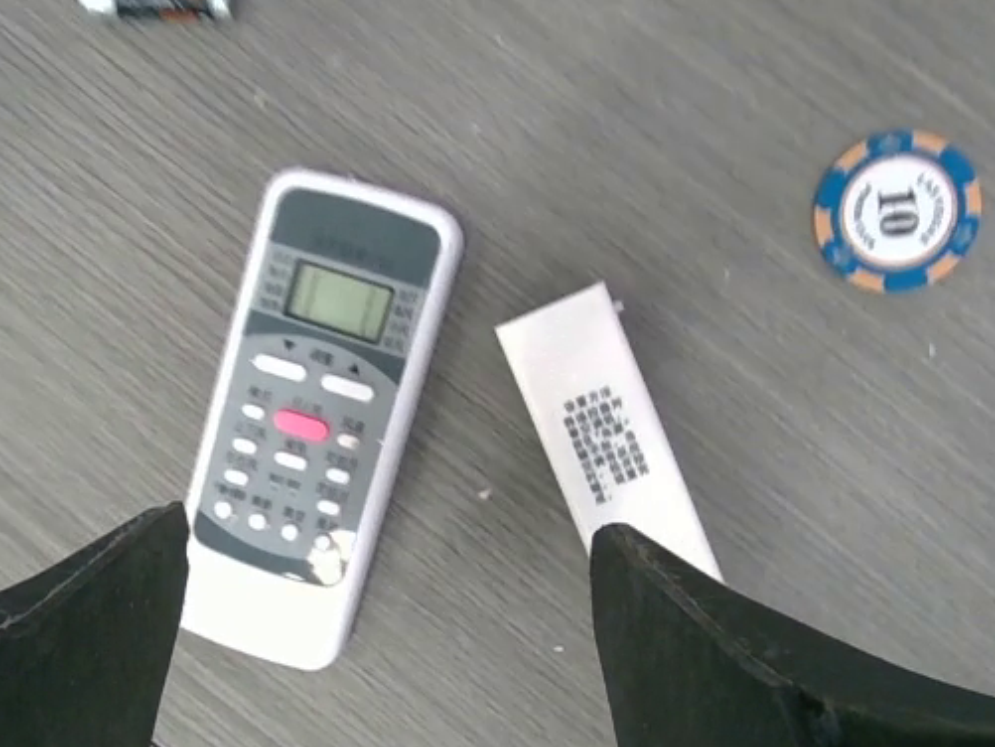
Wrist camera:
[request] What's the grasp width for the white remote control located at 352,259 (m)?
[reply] 0.053
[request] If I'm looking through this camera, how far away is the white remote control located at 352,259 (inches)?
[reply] 8.8
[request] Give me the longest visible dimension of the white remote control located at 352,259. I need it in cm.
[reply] 13.2
